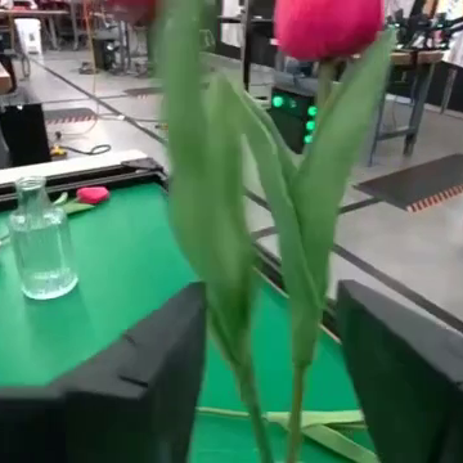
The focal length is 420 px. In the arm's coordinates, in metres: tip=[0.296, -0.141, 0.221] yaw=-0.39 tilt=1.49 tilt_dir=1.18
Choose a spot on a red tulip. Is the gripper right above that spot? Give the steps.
Red tulip: pixel (326, 27)
Where the gripper would land: below the image
Gap right in the image ≈ 0.016 m
Gap up in the image ≈ 0.045 m
Image right, in the arm's axes = (cos(yaw), sin(yaw)) = (cos(-0.39), sin(-0.39)) = (0.925, -0.380)
Image up, in the arm's axes = (-sin(yaw), cos(yaw)) = (0.380, 0.925)
Move = gap right × image right + gap up × image up = 0.016 × (0.925, -0.380) + 0.045 × (0.380, 0.925) = (0.032, 0.036) m
Goal = tip + move = (0.296, -0.141) + (0.032, 0.036) = (0.328, -0.105) m
Length of the move = √(0.032² + 0.036²) = 0.048 m
Lined up (within 0.02 m)? 0.048 ≥ 0.02, so no
